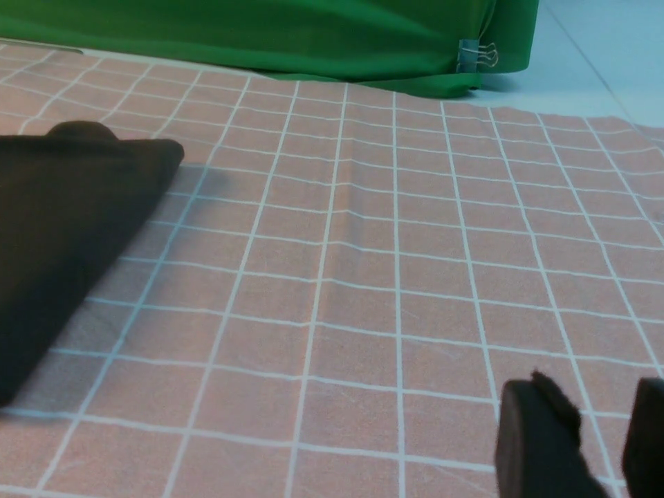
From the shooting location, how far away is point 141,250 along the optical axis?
1.271 ft

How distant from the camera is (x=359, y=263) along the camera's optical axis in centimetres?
39.2

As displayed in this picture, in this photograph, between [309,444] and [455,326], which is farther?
[455,326]

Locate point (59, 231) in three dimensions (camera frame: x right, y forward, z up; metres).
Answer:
(-0.150, 0.355, 0.010)

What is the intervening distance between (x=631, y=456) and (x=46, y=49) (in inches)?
26.93

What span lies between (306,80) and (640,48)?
481mm

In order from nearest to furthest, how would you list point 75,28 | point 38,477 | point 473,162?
point 38,477 < point 473,162 < point 75,28

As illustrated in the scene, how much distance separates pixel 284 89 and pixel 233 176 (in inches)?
7.04

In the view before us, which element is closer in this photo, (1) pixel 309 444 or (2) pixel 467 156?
(1) pixel 309 444

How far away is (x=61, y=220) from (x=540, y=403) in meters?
0.33

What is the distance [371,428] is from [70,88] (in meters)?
0.44

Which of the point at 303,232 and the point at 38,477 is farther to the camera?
the point at 303,232

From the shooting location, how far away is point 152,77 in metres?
0.61

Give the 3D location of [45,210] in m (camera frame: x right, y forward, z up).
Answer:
(-0.163, 0.368, 0.022)

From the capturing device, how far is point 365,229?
16.74 inches

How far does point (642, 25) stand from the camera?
919mm

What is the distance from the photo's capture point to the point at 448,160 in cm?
51.6

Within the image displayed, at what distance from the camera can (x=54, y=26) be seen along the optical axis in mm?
654

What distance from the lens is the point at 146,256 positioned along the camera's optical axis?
1.260 feet

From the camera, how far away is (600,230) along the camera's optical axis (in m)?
0.44

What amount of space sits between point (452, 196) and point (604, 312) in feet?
0.48

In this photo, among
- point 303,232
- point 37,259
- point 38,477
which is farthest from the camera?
point 303,232

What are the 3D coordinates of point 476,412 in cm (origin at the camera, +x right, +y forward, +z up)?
(7.0, 29.8, -7.9)
